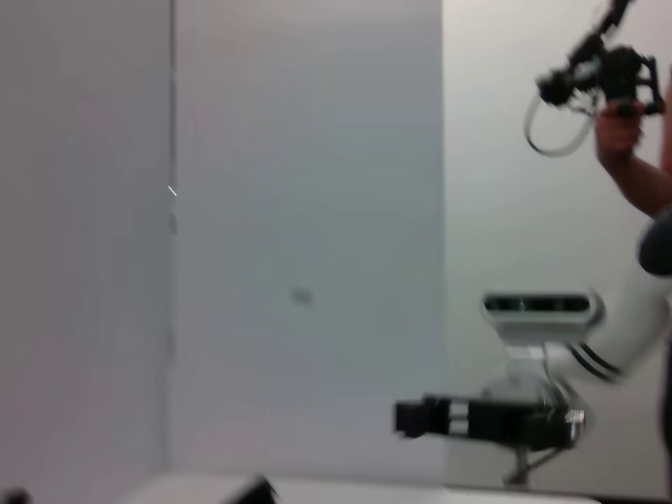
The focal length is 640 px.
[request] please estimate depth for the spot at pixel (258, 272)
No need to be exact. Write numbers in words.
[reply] thirty-eight inches
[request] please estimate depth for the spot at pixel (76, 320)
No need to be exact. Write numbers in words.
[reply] thirty-one inches
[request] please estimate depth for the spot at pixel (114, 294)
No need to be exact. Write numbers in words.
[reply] thirty-four inches
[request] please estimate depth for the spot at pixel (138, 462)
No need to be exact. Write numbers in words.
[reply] thirty-six inches
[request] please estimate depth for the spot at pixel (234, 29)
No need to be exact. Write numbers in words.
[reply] thirty-nine inches
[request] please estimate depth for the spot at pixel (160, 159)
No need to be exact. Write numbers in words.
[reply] thirty-eight inches
